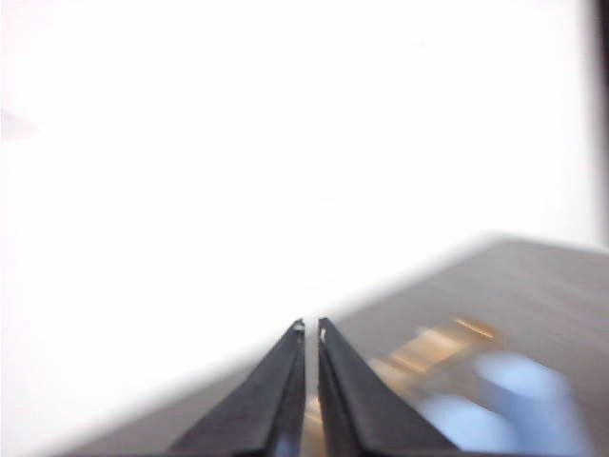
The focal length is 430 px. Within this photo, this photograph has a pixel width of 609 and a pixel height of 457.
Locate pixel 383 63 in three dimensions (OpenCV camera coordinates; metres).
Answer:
(0.145, -0.333, 0.870)

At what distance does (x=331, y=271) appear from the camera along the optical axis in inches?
36.08

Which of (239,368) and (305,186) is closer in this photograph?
(239,368)

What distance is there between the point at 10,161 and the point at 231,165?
0.313 metres

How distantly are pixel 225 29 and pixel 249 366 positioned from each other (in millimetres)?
575

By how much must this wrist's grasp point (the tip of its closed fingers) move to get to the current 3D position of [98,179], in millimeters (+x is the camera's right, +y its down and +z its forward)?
(-315, -103, 518)

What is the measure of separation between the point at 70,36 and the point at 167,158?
0.205 m

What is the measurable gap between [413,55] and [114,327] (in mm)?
767

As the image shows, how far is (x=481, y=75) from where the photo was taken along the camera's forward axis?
40.10 inches

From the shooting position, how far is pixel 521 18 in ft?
3.421

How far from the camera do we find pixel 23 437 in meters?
0.646

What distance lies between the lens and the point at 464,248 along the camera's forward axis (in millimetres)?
1098

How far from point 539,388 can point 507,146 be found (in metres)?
0.861

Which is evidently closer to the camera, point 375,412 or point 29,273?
point 375,412

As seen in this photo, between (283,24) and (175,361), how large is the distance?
61.4 centimetres

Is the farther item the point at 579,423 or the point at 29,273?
the point at 29,273

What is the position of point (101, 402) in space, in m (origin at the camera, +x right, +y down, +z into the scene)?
(-0.339, 0.280, 0.700)

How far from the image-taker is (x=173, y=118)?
679mm

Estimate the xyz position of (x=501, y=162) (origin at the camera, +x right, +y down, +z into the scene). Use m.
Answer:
(0.488, -0.171, 1.114)

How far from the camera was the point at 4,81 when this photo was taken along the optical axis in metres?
0.561

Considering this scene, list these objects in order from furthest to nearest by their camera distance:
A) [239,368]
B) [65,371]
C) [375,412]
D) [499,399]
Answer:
[239,368]
[65,371]
[499,399]
[375,412]

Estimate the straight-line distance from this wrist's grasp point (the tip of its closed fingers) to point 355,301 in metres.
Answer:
0.830

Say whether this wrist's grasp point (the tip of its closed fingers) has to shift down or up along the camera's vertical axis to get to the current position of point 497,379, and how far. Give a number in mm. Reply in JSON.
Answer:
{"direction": "down", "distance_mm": 109}

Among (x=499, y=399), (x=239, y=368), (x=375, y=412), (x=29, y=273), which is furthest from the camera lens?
(x=239, y=368)

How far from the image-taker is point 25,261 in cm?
61.2

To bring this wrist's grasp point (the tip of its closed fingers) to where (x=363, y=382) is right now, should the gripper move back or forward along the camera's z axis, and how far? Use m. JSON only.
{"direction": "back", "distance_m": 0.037}

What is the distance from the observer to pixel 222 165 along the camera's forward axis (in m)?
0.738
